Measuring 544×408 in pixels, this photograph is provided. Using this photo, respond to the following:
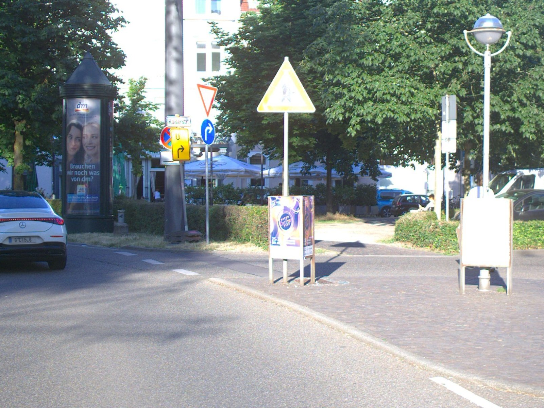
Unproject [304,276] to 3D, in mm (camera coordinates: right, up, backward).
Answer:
(538, -1202, -19443)

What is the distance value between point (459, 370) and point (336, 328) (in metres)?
3.05

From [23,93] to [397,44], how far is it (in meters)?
11.8

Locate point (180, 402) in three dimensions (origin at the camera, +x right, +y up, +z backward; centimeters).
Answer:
(-65, -142, -838)

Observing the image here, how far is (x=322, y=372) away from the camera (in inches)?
381

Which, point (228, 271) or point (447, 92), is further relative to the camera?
point (447, 92)

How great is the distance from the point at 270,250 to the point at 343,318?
12287mm

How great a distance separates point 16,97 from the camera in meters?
35.8

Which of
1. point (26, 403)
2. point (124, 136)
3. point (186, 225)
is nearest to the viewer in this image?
point (26, 403)

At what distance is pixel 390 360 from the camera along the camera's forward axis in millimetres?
10360

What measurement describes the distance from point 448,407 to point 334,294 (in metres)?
7.87

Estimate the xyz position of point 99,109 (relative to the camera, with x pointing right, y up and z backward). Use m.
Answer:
(-5.06, 2.75, -34.38)

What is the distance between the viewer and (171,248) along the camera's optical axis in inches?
1046

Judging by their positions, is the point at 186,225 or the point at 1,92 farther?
the point at 1,92

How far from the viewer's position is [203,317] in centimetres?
1379

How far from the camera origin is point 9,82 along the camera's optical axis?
3783 centimetres

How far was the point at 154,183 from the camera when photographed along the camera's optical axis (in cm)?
7629

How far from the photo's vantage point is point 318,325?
42.2ft

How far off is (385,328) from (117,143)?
917 inches

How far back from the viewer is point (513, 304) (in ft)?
48.4

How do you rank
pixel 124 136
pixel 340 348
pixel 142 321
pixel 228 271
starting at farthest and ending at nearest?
pixel 124 136, pixel 228 271, pixel 142 321, pixel 340 348

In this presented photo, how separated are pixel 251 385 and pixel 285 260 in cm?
1484

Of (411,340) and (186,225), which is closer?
(411,340)
